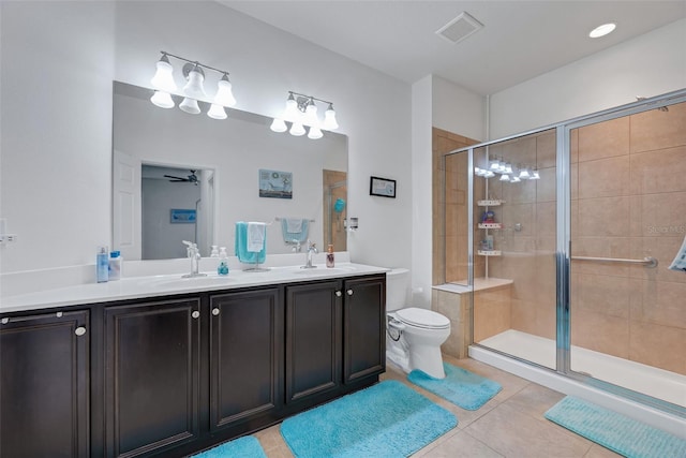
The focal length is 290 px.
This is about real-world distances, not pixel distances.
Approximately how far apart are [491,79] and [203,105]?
9.07ft

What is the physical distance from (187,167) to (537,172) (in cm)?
300

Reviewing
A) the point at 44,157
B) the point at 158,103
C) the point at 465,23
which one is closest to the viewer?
the point at 44,157

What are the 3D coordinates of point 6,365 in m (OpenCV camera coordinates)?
(-1.21, 0.49, 1.04)

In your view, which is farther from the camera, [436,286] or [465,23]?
[436,286]

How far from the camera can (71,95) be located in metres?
1.44

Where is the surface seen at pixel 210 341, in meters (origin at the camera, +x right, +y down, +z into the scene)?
(-0.66, 0.56, 1.45)

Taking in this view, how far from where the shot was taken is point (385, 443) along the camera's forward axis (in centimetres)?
156

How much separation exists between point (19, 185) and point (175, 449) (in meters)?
1.38

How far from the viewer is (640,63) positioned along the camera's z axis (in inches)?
89.6

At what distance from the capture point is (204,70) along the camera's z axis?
1912 millimetres

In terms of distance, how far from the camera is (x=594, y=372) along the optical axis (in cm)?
215

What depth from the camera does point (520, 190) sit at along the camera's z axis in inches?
115

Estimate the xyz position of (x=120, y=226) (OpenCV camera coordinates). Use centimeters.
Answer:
(-127, -1, 166)

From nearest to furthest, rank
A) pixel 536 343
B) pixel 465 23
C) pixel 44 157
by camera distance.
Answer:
pixel 44 157 < pixel 465 23 < pixel 536 343

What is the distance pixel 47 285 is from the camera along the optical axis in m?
1.31

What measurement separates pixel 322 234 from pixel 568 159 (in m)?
2.01

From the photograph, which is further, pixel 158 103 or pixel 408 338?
pixel 408 338

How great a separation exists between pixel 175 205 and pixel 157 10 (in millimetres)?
1181

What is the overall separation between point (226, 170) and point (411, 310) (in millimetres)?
1838

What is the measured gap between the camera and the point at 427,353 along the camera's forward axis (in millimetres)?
2260

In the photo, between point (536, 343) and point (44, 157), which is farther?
point (536, 343)

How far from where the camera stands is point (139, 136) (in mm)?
1729
